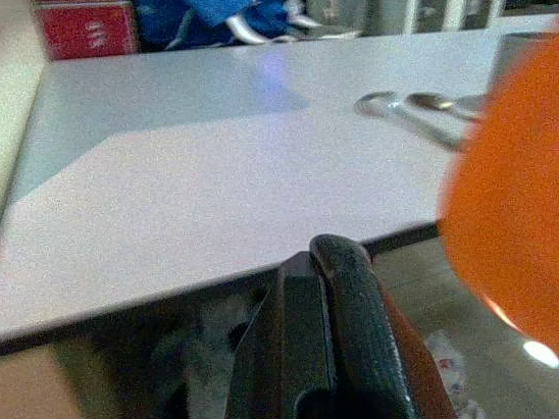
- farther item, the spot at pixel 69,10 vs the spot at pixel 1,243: The spot at pixel 69,10.
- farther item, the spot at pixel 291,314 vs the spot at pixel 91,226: The spot at pixel 91,226.
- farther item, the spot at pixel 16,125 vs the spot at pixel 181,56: The spot at pixel 181,56.
